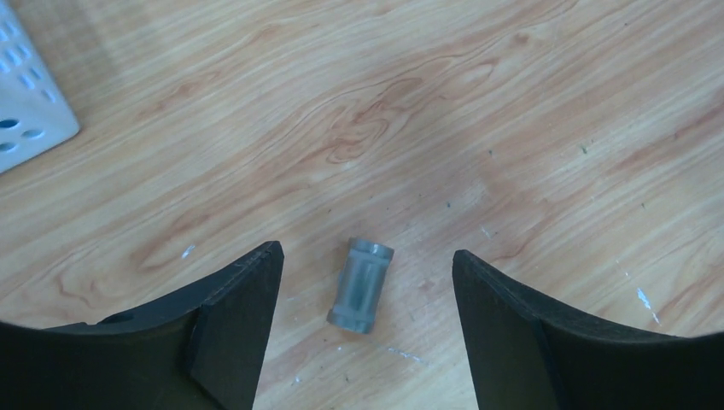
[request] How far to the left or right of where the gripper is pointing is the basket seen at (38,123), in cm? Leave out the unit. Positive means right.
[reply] -17.3
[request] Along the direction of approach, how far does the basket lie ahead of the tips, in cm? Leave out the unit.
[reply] 7.1
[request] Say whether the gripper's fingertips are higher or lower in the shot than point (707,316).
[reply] higher
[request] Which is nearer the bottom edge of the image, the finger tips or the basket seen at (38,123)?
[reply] the finger tips
